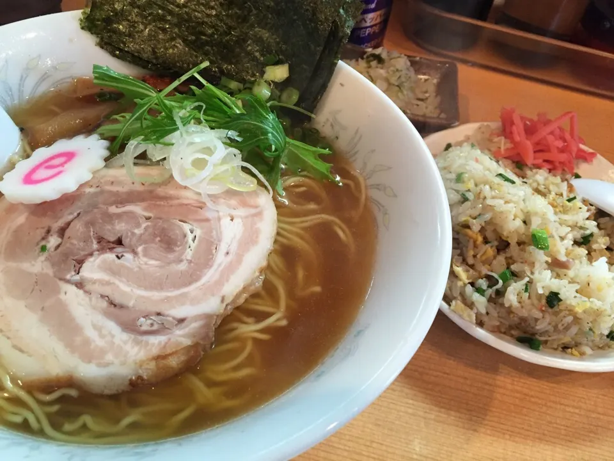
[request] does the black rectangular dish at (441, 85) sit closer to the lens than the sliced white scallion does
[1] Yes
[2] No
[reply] 2
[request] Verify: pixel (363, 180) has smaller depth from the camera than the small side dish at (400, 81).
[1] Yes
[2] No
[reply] 1
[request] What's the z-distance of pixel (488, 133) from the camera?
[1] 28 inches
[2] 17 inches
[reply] 2
